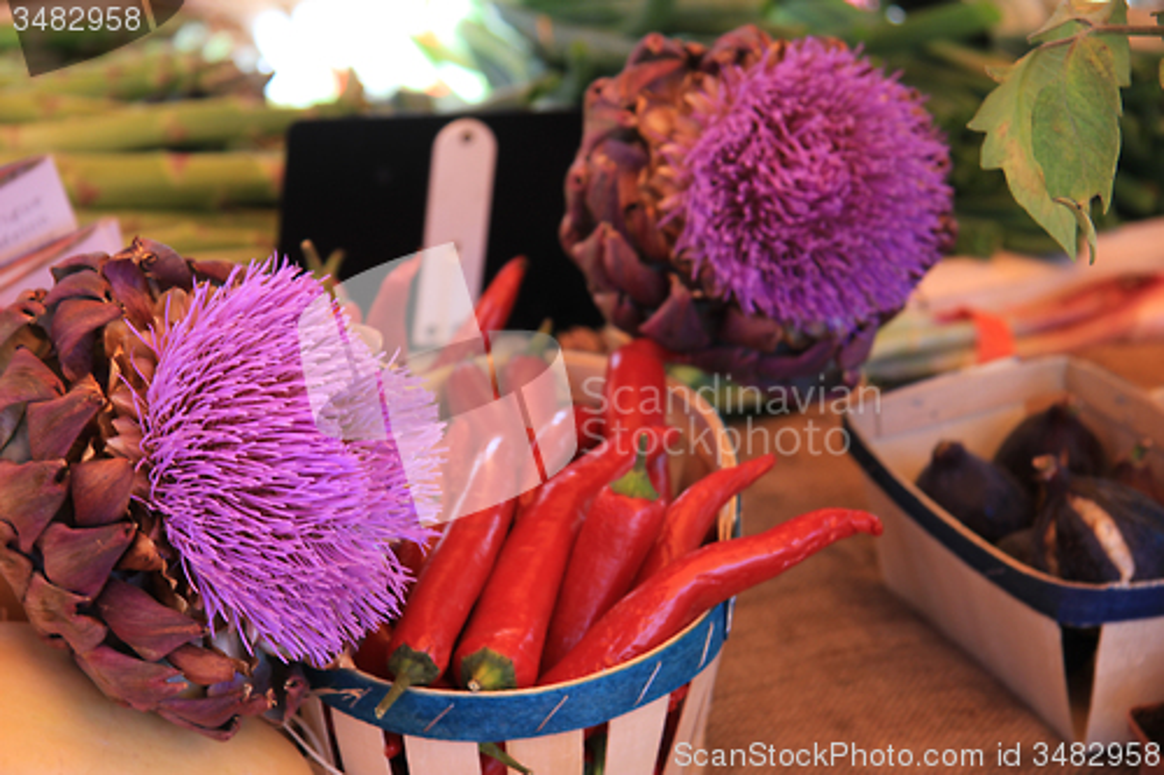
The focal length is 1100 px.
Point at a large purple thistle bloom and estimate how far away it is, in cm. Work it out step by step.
Location: (280, 464)
Edges: (238, 273), (327, 659)
Span in pixels = √((327 - 238)² + (659 - 273)²) = 396 px
Real span ≈ 10.4 cm
Distance from the camera = focal length · real span / span in pixels = 1100 · 10.4 / 396 = 28.9 cm
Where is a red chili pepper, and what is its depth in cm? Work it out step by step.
Location: (701, 587)
Edges: (541, 680), (867, 513)
Span in pixels = √((867 - 541)² + (680 - 513)²) = 366 px
Real span ≈ 10.6 cm
Distance from the camera = focal length · real span / span in pixels = 1100 · 10.6 / 366 = 31.9 cm
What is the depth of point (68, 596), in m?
0.27
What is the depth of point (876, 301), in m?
0.43
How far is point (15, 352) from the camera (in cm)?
28.9
